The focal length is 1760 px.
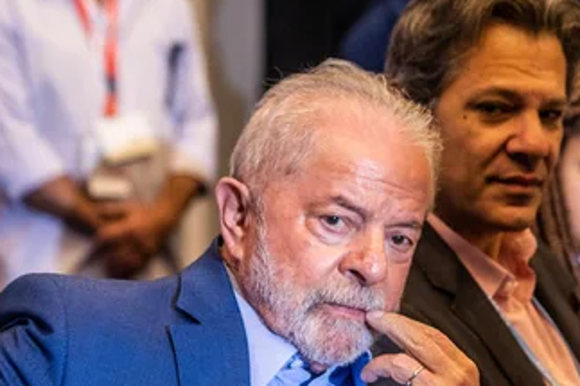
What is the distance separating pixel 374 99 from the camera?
2652mm

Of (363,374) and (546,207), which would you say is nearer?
(363,374)

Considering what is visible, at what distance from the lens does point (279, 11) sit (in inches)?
228

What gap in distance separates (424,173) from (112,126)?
234 cm

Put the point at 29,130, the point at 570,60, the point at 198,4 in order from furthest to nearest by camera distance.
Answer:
the point at 198,4, the point at 29,130, the point at 570,60

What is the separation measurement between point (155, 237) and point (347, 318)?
2.40 m

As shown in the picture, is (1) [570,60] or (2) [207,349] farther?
(1) [570,60]

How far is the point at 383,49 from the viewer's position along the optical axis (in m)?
3.95

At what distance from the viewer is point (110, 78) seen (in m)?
4.97

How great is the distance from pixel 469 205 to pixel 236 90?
2.92 metres

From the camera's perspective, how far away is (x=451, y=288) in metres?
2.91

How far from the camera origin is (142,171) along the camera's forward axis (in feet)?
16.5

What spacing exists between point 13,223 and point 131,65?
572 millimetres

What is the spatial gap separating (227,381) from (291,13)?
334 centimetres

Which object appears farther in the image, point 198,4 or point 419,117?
point 198,4

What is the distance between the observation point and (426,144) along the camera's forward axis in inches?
104

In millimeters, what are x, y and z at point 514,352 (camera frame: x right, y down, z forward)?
(373, 266, 2909)

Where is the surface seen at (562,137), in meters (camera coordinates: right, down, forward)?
(0.53, -0.11, 3.44)

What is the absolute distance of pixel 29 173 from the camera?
4.77m

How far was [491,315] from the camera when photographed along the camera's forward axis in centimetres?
292

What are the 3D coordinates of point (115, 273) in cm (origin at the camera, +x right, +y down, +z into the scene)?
(-48, 22, 485)

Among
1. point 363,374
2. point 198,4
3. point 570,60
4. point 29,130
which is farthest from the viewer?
point 198,4

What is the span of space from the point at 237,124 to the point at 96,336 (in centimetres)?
354
